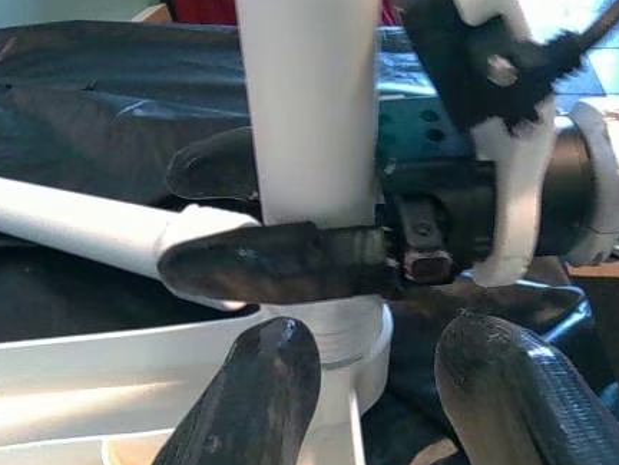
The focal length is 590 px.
[request] Give me the difference in range between the point at x=394, y=412 and the point at x=280, y=154, the first being farther. In cm, please.
[reply] ~6.5 centimetres
[request] Give me the difference in range between the point at x=205, y=194 and the point at x=235, y=271, the first being farther. In cm, please.
[reply] ~6.2 centimetres
[request] Give me the difference in range between the point at x=315, y=307 and the point at x=429, y=40, the first being farther. In cm, please.
[reply] ~5.3 centimetres
[request] What depth would a depth sensor at the camera report for the point at x=485, y=16? In cm, please.
[reply] ~14.1 centimetres
[request] I need the actual distance from the point at x=235, y=271 to the point at x=280, y=154, not the on-screen one. In cm, please.
[reply] ~3.8 centimetres
[request] Straight-line distance, the point at x=429, y=40 to the point at x=205, y=194? In cm, please.
[reply] ~12.1 centimetres
[request] Can you measure the point at x=485, y=16 to the point at x=394, y=412? In cm, please.
[reply] ~16.0 centimetres
